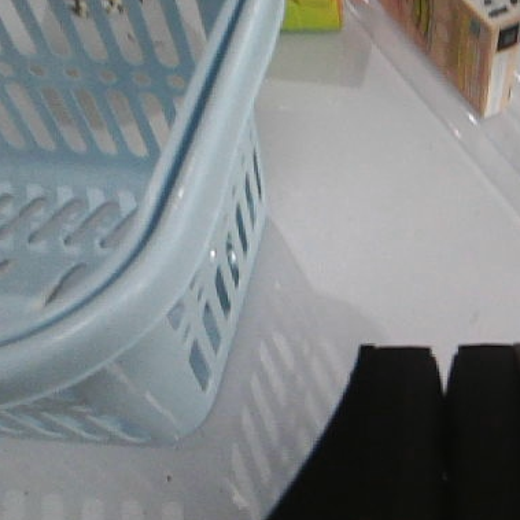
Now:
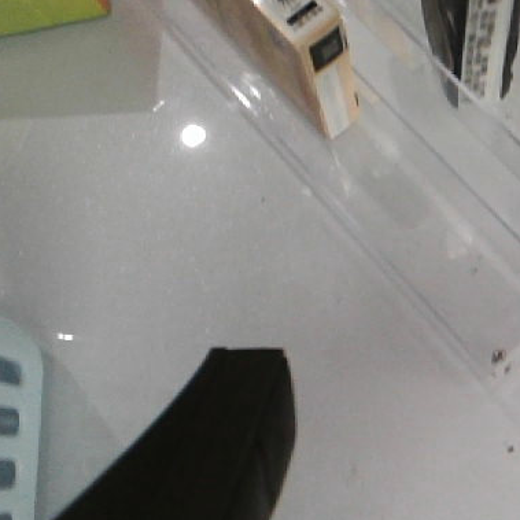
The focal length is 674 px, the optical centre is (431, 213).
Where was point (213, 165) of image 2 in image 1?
[399, 126]
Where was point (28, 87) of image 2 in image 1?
[280, 63]
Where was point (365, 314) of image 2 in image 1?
[498, 232]
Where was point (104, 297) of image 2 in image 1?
[315, 191]
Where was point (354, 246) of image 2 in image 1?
[494, 188]
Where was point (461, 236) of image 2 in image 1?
out of view
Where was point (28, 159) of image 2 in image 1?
[274, 104]
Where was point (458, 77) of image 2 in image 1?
out of view
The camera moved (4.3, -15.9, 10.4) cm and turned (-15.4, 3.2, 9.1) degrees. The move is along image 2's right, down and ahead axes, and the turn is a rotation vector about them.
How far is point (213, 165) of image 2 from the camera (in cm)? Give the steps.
Same point in image 1: (399, 126)
Lens distortion: small
With the camera's turn undone = (399, 126) rotated by (15.4, -3.2, -9.1) degrees = (328, -60)
Disparity in y = -60 − 165 = -225 px
Pixels from centre = -60 − 213 = -273 px
Depth = (focal length × move down − pixels from centre × move ahead) / disparity = (674 × (-15.9) − (-273) × 10.4) / (-225) = (-10716.6 − (-2839.2)) / (-225) = -7877.4 / (-225) = 35.0 cm
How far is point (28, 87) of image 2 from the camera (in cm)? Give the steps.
Same point in image 1: (280, 63)
Lens distortion: small
With the camera's turn undone = (280, 63) rotated by (15.4, -3.2, -9.1) degrees = (183, -115)
Disparity in y = -115 − 87 = -202 px
Pixels from centre = -115 − 213 = -328 px
Depth = (focal length × move down − pixels from centre × move ahead) / disparity = (674 × (-15.9) − (-328) × 10.4) / (-202) = (-10716.6 − (-3411.2)) / (-202) = -7305.4 / (-202) = 36.2 cm
